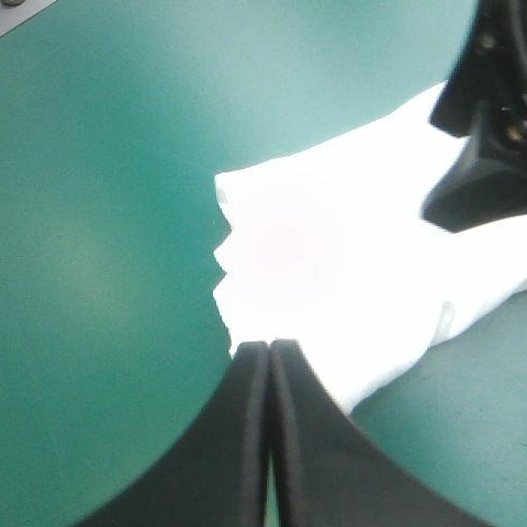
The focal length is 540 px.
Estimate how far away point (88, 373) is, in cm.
43.7
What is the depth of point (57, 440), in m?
0.427
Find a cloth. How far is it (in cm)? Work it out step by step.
Position in the image: (334, 264)
Edges: (311, 148), (434, 343)
Size in pixels = √((434 − 311)² + (343 − 148)²) = 231 px
True size ≈ 17.8 cm
Distance = focal length × true size ÷ size in pixels = 540 × 17.8 ÷ 231 = 41.6 cm
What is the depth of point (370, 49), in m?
0.457
